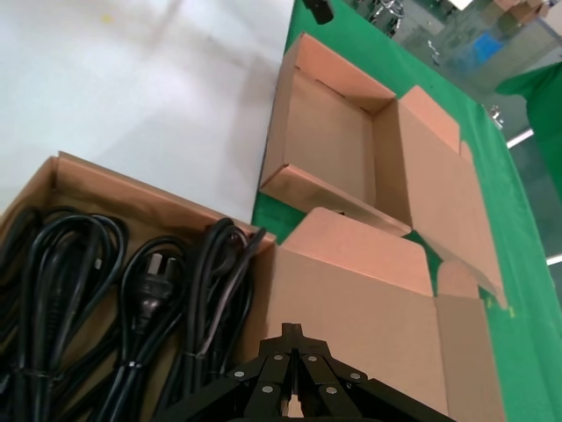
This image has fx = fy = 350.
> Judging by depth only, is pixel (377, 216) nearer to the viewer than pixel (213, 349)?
no
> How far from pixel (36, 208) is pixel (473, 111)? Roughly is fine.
89 cm
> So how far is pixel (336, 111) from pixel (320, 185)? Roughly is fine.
22 cm
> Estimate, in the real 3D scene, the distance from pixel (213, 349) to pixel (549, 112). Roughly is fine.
245 cm
